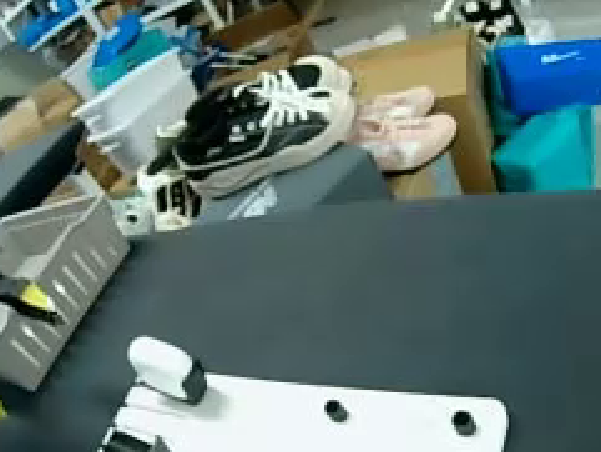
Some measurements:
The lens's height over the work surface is 0.263 m.
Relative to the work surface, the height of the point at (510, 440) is 0.000 m.
